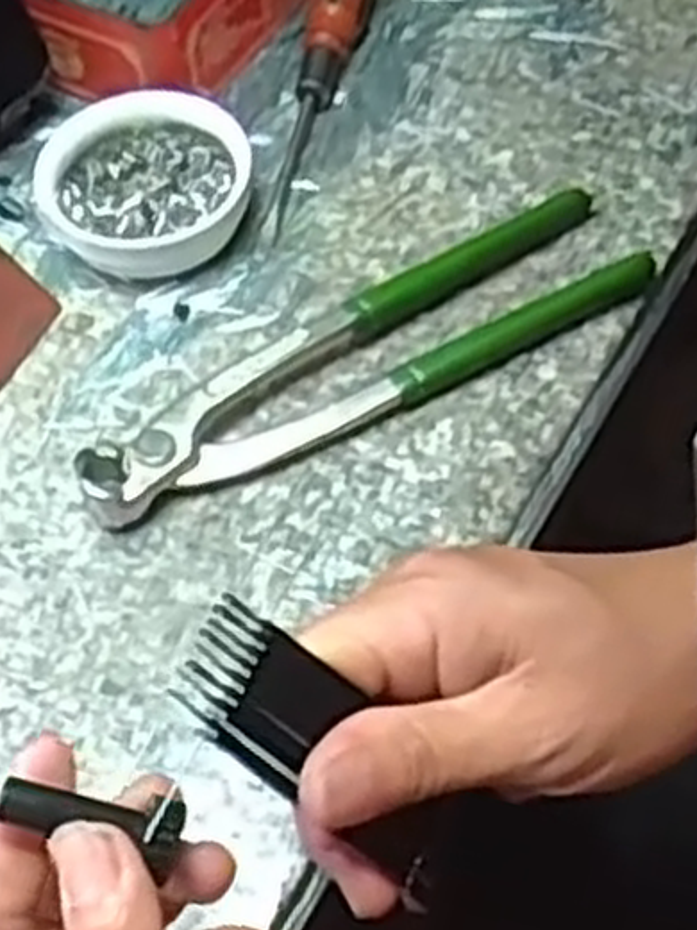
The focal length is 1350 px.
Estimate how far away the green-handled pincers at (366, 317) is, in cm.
43.2
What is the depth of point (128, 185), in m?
0.458
